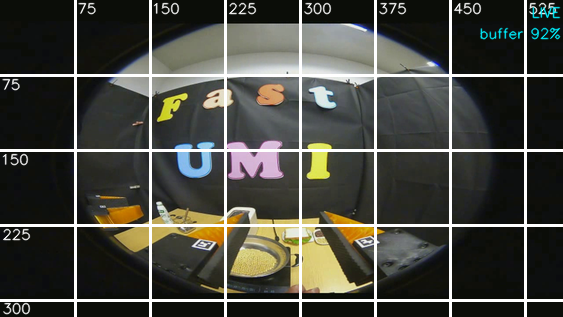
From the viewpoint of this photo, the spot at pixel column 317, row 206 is 0.849m away.
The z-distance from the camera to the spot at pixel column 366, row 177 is 0.823m.
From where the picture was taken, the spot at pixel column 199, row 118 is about 0.761m away.
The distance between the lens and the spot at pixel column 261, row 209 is 0.840m.
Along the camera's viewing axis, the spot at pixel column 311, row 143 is 0.799m out.
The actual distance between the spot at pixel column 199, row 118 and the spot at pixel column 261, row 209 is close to 0.872m.
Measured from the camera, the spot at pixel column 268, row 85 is 0.740m away.
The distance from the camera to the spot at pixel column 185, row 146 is 0.781m.
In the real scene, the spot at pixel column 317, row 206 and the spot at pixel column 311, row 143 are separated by 0.476m, point to point.
